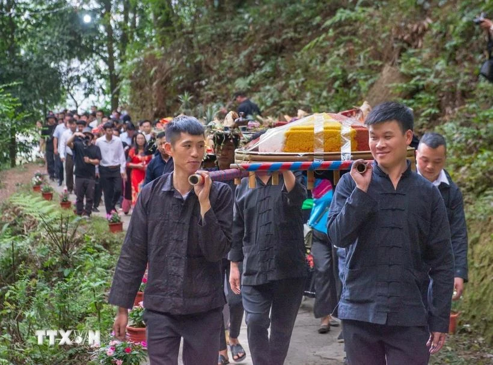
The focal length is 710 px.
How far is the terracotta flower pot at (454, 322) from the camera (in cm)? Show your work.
Edge pixels: (455, 312), (451, 334)
Real size ≈ 24.6 cm
Apparent size = √((455 - 451)² + (334 - 312)²) = 22 px
Depth = focal length · real size / apparent size = 710 · 24.6 / 22 = 793.9 cm
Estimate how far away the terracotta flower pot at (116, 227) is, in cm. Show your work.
Edge pixels: (108, 227), (122, 227)
Real size ≈ 26.6 cm
Apparent size = 122 - 108 = 14 px
Depth = focal length · real size / apparent size = 710 · 26.6 / 14 = 1349.0 cm
